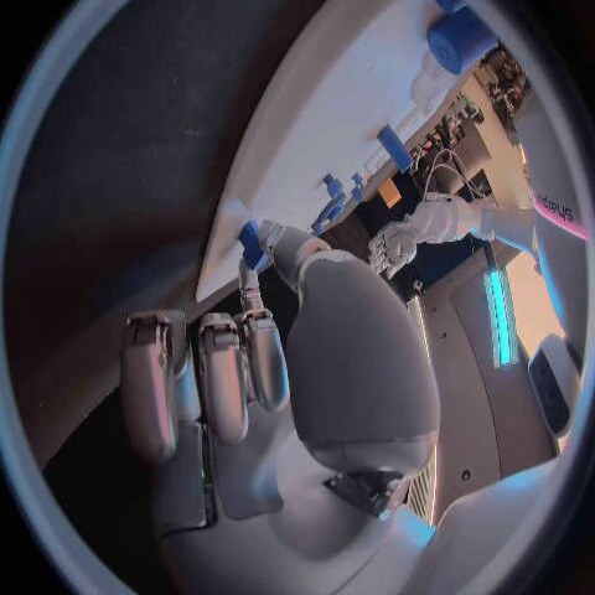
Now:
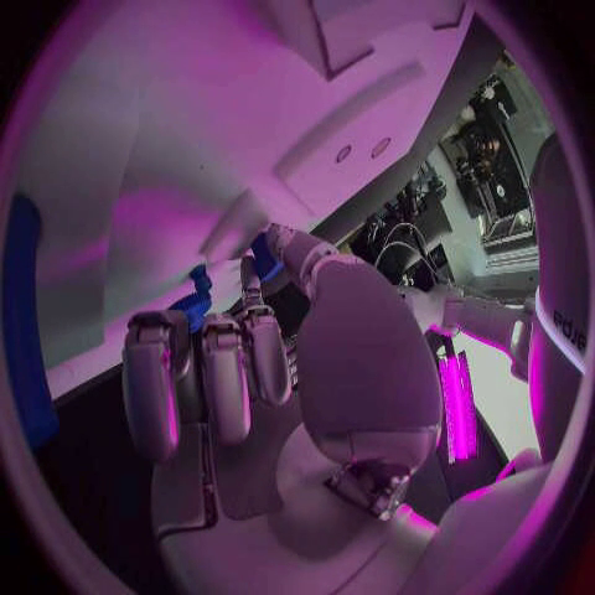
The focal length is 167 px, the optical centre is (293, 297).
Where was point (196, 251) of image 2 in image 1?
[361, 164]
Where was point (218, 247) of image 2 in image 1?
[371, 162]
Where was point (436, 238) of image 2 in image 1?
[477, 164]
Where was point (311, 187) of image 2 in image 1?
[402, 137]
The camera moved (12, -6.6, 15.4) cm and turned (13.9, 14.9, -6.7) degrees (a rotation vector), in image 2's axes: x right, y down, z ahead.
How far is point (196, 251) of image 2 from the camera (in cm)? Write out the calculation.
In image 1: (361, 164)
Lens distortion: too large to triangulate
Depth ~ 10.1 cm
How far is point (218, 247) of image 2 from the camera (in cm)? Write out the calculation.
In image 1: (371, 162)
Lens distortion: too large to triangulate
Depth ~ 10.2 cm
